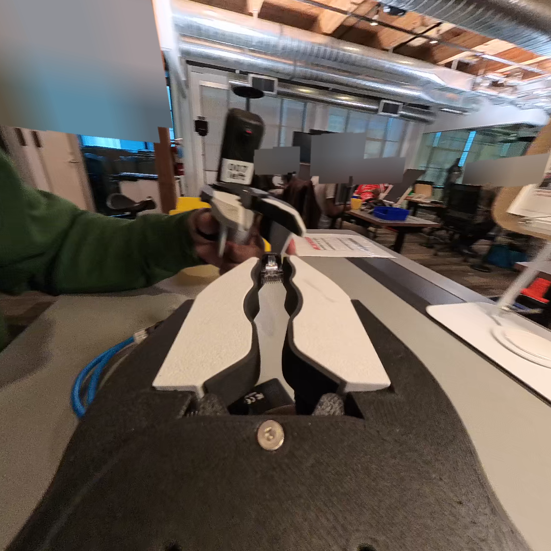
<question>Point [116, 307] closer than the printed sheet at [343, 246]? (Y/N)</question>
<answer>Y</answer>
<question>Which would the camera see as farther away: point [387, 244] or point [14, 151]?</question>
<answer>That's point [387, 244].</answer>
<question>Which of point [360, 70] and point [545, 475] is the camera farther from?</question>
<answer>I'd go with point [360, 70].</answer>
